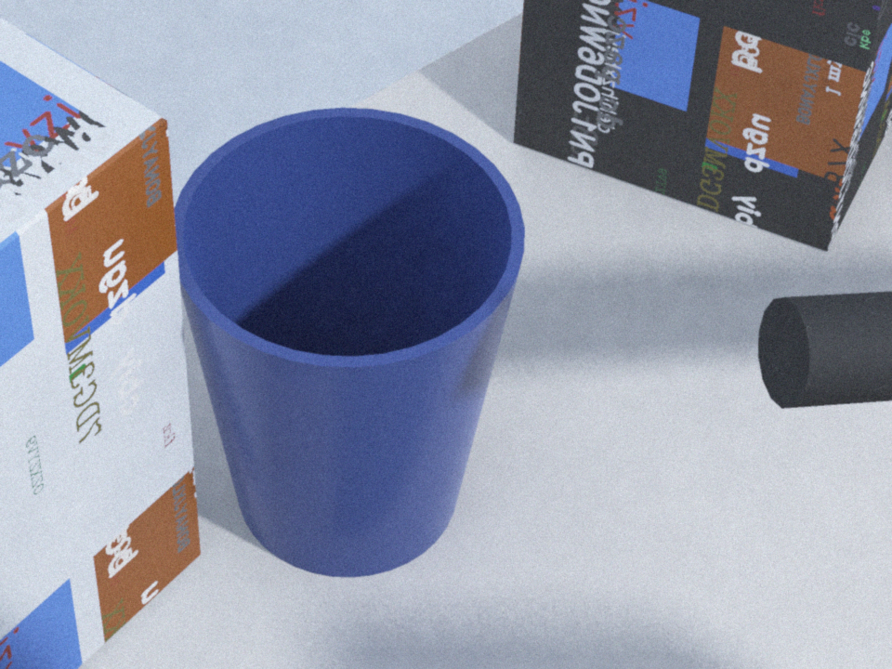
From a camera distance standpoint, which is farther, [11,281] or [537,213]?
[537,213]

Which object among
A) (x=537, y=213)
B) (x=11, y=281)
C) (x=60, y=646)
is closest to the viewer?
(x=11, y=281)

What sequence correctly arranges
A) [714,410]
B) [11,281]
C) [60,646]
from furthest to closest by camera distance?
[714,410] > [60,646] > [11,281]

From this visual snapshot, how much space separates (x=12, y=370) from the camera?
1.619ft

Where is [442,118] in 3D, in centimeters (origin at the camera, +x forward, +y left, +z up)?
(70.9, 0.1, 6.2)

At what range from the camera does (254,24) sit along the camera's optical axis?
1918 millimetres

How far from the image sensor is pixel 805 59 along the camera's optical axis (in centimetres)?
63.3

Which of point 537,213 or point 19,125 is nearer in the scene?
point 19,125

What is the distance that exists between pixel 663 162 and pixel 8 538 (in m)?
0.237

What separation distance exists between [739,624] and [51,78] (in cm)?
21.8

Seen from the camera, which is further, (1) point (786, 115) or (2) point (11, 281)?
(1) point (786, 115)

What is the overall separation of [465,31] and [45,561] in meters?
1.410

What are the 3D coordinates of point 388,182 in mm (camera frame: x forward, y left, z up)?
(585, 14, 36)

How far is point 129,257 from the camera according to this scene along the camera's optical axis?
0.508 m

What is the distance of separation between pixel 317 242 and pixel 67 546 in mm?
100

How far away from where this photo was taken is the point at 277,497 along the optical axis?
579 mm

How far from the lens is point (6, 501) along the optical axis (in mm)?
518

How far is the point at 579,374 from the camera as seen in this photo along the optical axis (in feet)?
2.125

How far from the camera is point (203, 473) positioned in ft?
2.043

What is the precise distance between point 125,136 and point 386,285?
0.131 m

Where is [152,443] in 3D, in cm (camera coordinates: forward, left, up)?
(55.7, 6.6, -2.5)

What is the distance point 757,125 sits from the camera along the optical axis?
0.657 m

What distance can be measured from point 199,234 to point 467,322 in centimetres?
7.1
